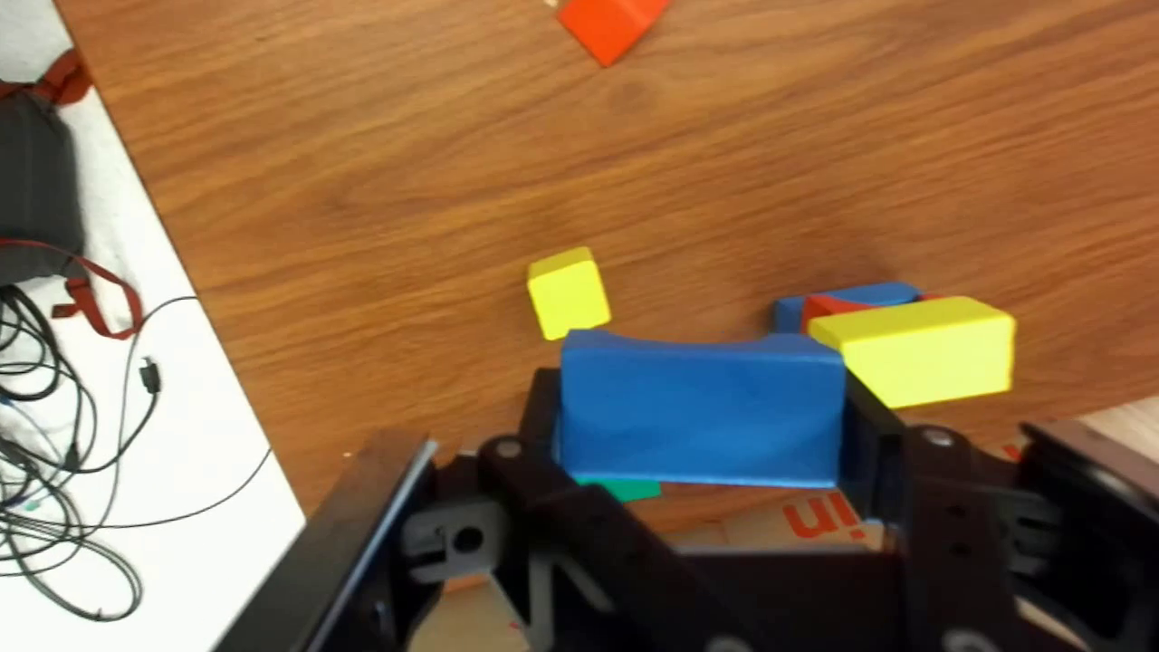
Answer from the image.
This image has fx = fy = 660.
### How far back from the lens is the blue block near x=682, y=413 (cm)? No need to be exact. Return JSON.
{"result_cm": 15}

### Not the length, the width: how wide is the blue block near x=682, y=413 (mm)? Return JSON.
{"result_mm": 31}

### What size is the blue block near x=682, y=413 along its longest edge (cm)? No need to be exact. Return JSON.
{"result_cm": 6}

